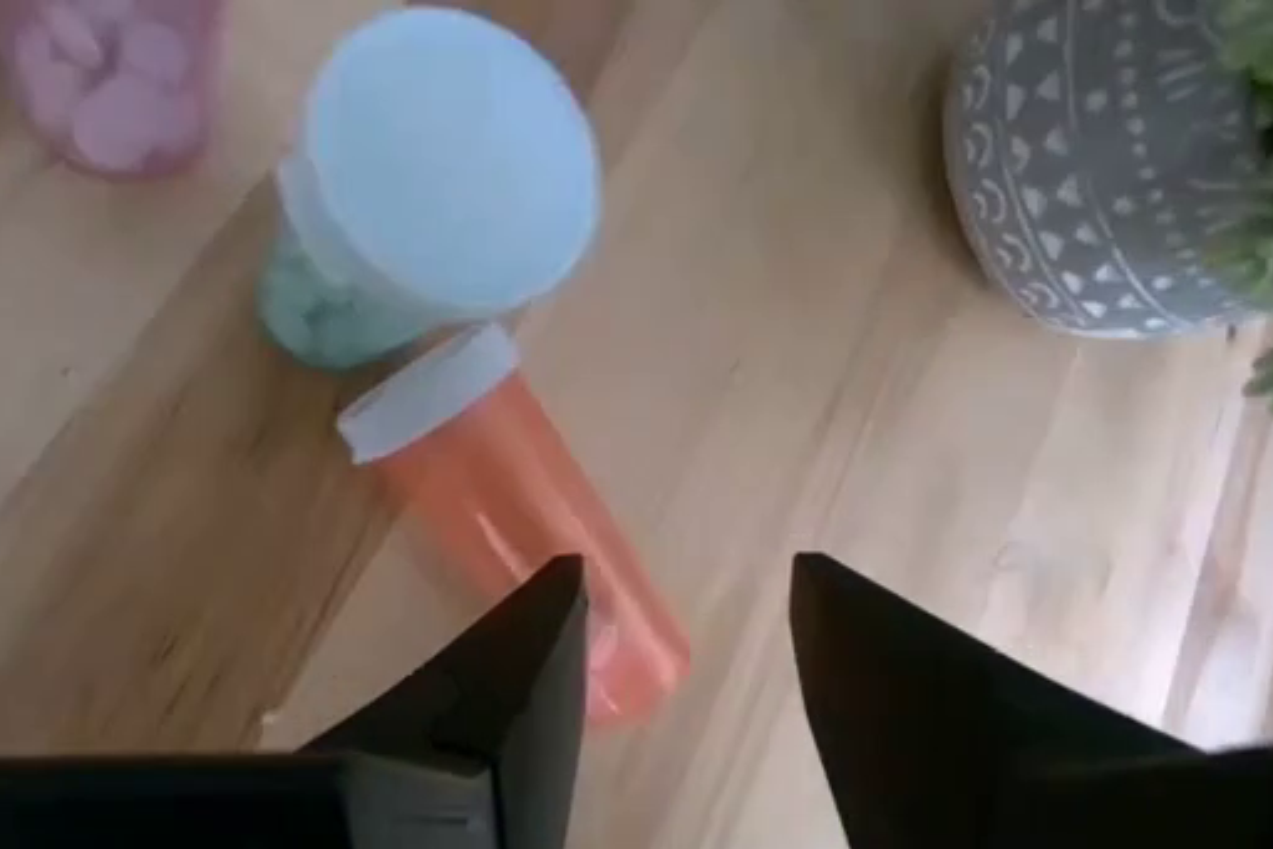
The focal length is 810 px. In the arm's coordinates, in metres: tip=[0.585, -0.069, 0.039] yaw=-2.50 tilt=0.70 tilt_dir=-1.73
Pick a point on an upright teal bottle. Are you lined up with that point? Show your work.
Upright teal bottle: at (442, 170)
Going straight down, the gripper lands at: (578, 572)
Offset right in the picture ≈ -0.046 m
Offset up in the picture ≈ 0.037 m
Picture right, in the arm's axes = (cos(yaw), sin(yaw)) = (cos(-2.50), sin(-2.50)) = (-0.801, -0.598)
Picture up, in the arm's axes = (-sin(yaw), cos(yaw)) = (0.598, -0.801)
Move = offset right × picture right + offset up × picture up = -0.046 × (-0.801, -0.598) + 0.037 × (0.598, -0.801) = (0.059, -0.002) m
Goal = tip + move = (0.585, -0.069) + (0.059, -0.002) = (0.644, -0.071) m
Distance to move = √(0.059² + (-0.002)²) = 0.059 m
Lined up (within 0.02 m)? 0.059 ≥ 0.02, so no
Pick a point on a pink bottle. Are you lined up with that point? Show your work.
Pink bottle: at (517, 527)
Going straight down, the gripper lands at: (578, 572)
Offset right in the picture ≈ -0.015 m
Offset up in the picture ≈ 0.007 m
Picture right, in the arm's axes = (cos(yaw), sin(yaw)) = (cos(-2.50), sin(-2.50)) = (-0.801, -0.598)
Picture up, in the arm's axes = (-sin(yaw), cos(yaw)) = (0.598, -0.801)
Move = offset right × picture right + offset up × picture up = -0.015 × (-0.801, -0.598) + 0.007 × (0.598, -0.801) = (0.016, 0.003) m
Goal = tip + move = (0.585, -0.069) + (0.016, 0.003) = (0.601, -0.066) m
Distance to move = √(0.016² + 0.003²) = 0.016 m
Lined up (within 0.02 m)? 0.016 < 0.02, so yes
